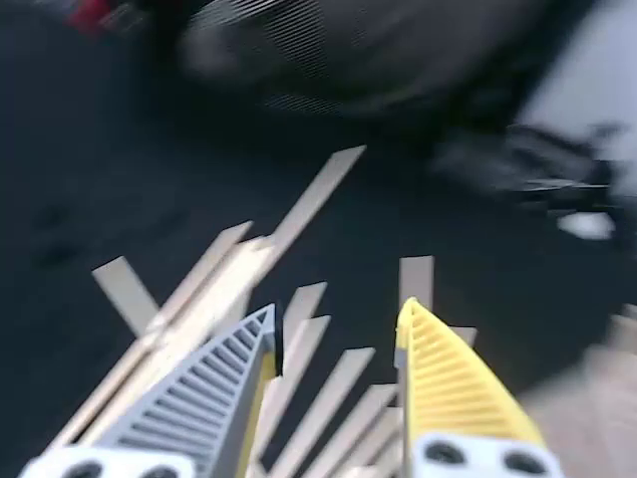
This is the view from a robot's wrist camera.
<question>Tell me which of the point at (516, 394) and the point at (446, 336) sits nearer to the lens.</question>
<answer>the point at (446, 336)</answer>
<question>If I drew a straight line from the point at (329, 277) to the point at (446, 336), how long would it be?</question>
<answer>around 0.227 metres</answer>
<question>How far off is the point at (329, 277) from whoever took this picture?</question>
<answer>around 0.337 metres</answer>
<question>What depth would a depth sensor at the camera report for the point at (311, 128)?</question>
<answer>around 0.415 metres</answer>
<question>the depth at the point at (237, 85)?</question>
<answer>around 0.423 metres</answer>
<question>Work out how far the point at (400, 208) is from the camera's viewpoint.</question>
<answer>around 0.389 metres</answer>
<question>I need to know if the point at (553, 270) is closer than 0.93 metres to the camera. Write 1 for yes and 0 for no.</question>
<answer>1</answer>
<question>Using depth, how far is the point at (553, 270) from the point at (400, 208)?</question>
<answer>around 0.140 metres</answer>
